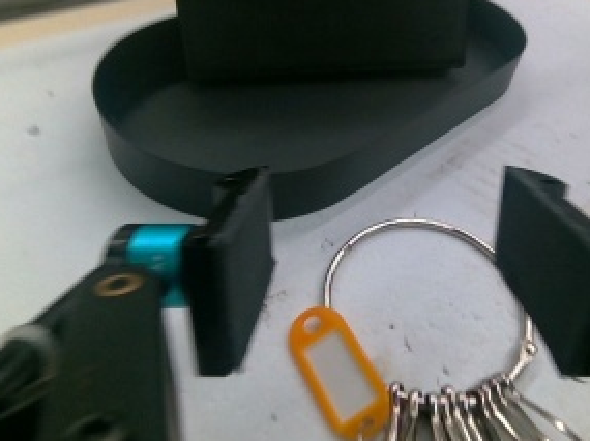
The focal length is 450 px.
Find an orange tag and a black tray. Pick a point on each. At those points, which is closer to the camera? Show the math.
Orange tag: pixel (344, 379), depth ≈ 15.9 cm
Black tray: pixel (326, 129), depth ≈ 26.0 cm
Depths: 15.9 < 26.0
Closer: orange tag
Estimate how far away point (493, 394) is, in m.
0.156
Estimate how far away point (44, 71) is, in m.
0.268
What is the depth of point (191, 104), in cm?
26.1
